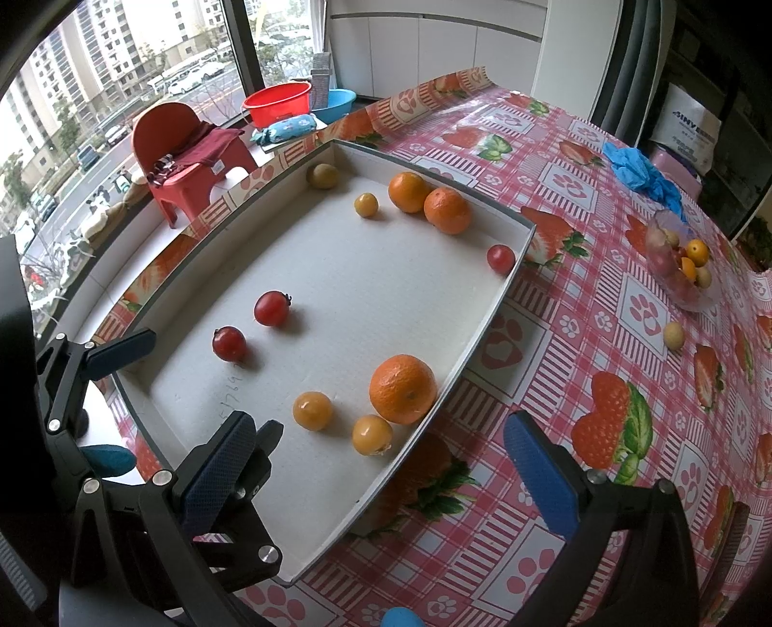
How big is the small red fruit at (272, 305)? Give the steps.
Physical span ≈ 2.4 cm
Endpoints: (266, 325), (277, 291)
Span in pixels = sqrt((277 - 266)^2 + (325 - 291)^2) = 36 px
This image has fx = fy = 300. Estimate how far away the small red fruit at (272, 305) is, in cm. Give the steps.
Depth = focal length * physical span / span in pixels = 300 * 2.4 / 36 = 20.0 cm
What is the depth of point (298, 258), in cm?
22.5
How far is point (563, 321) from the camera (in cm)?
19.8
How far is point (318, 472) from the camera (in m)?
0.160
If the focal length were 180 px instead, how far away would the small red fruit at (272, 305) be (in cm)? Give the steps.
Depth = focal length * physical span / span in pixels = 180 * 2.4 / 36 = 12.0 cm
